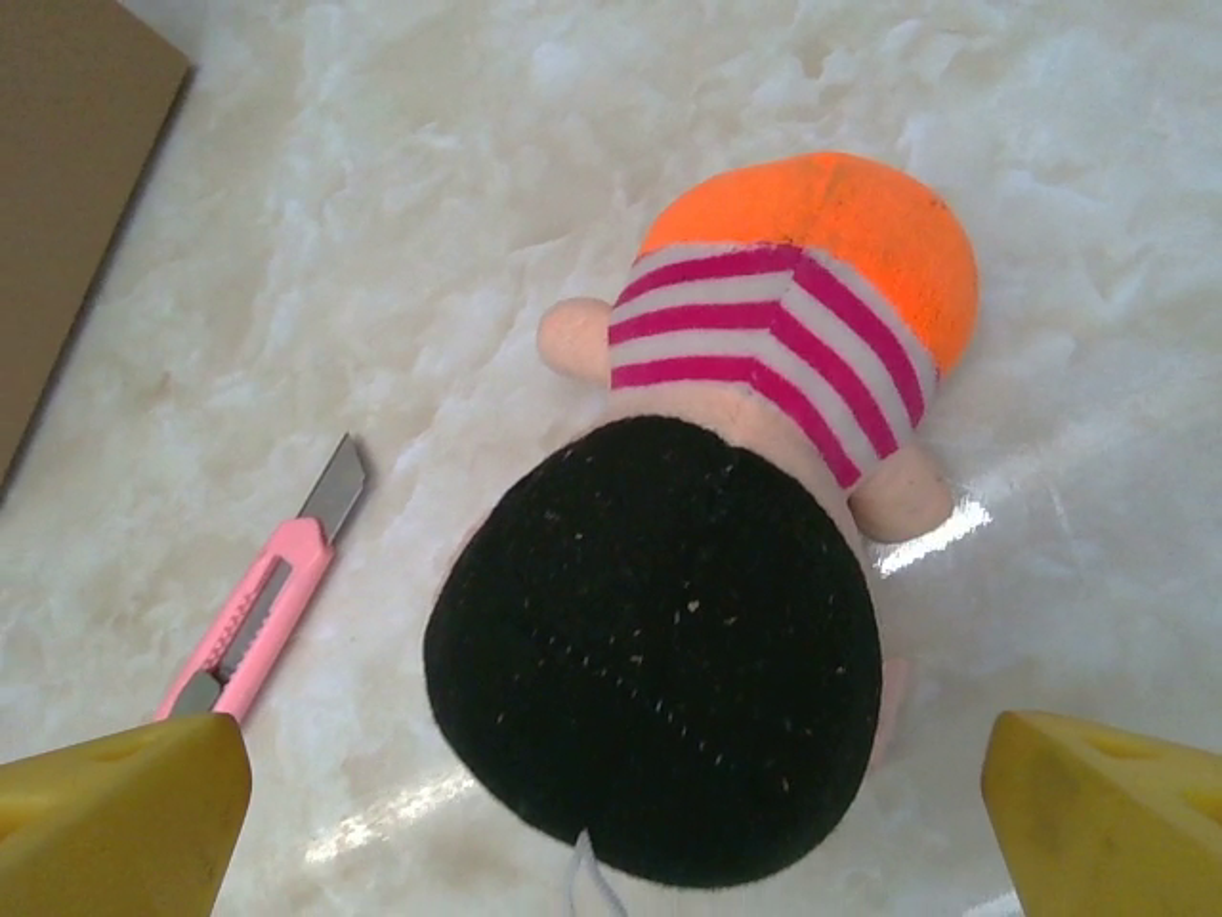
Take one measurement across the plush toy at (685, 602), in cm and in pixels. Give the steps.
True size ≈ 15.2 cm
Edges: (594, 845), (854, 157)
Size in pixels = √((854 - 594)² + (845 - 157)²) = 735 px
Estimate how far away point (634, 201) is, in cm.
25.2
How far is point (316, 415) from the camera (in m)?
0.273
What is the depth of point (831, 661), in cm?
14.0
